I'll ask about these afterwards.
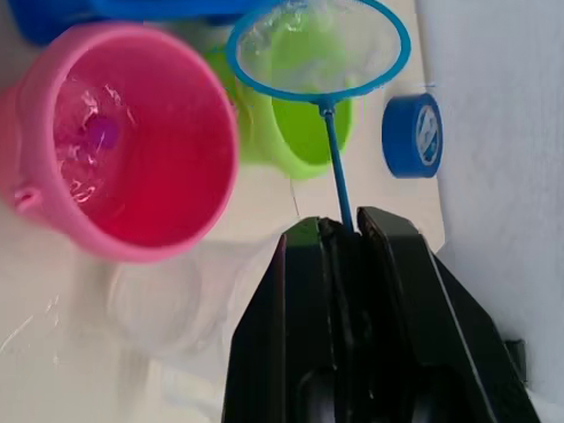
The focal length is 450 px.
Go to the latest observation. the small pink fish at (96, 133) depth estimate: 10 in.
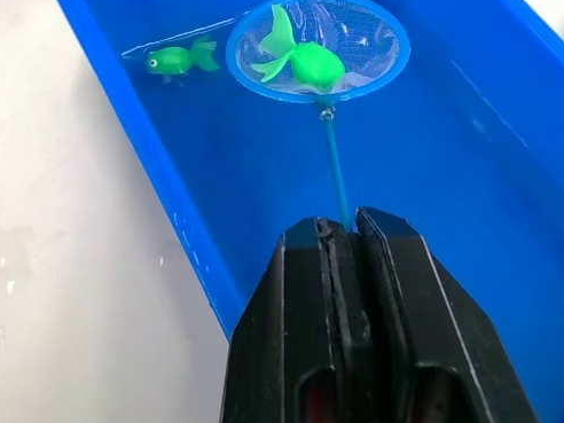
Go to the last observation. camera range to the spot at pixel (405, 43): 7 in.
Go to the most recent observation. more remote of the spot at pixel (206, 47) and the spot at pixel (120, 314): The spot at pixel (206, 47).
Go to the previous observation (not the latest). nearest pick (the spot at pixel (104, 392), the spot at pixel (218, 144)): The spot at pixel (218, 144).
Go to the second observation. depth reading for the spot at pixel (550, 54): 8 in.
